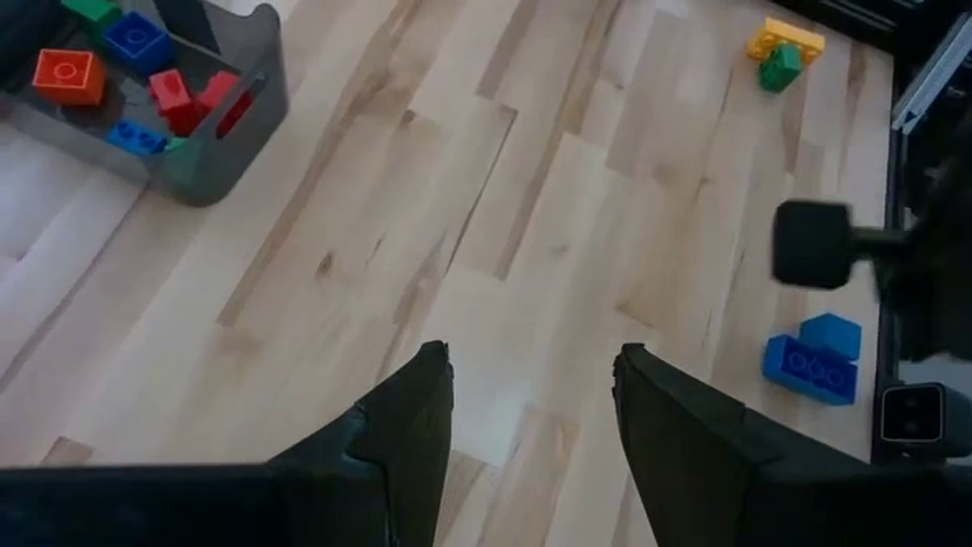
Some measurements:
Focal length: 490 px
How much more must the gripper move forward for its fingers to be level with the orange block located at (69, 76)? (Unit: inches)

10.9

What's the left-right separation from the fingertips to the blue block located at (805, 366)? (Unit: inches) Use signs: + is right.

+9.2

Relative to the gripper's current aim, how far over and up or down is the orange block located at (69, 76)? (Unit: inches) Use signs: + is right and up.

-12.2, +2.8

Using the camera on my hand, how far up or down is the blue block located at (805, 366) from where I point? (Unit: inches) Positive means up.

-5.4

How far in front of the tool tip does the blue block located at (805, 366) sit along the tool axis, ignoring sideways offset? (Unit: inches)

9.3

